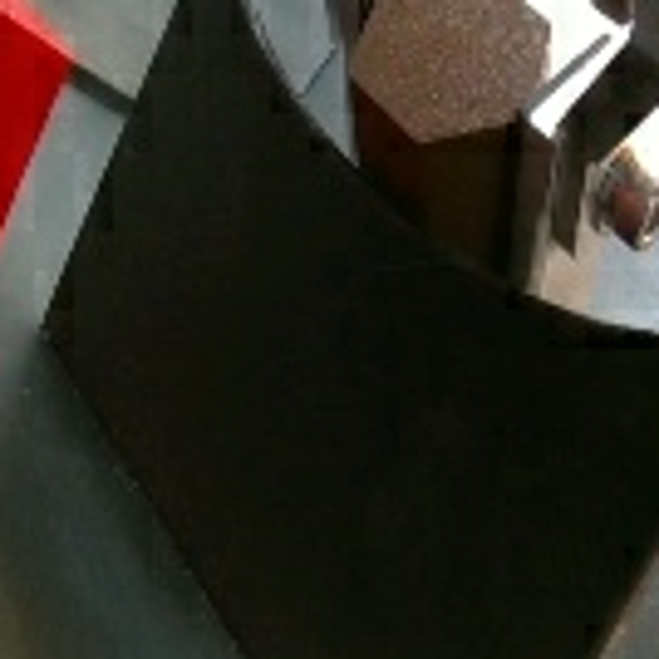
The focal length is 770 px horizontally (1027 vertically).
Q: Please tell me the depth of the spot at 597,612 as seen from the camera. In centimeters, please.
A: ~9.1 centimeters.
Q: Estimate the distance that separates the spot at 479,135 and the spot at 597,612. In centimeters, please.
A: ~5.3 centimeters.
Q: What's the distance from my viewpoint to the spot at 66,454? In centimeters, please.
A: ~13.5 centimeters.
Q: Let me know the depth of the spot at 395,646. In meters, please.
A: ~0.107 meters.
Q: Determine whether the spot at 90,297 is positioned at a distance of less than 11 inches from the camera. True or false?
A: True.
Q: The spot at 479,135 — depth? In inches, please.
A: ~4.4 inches.
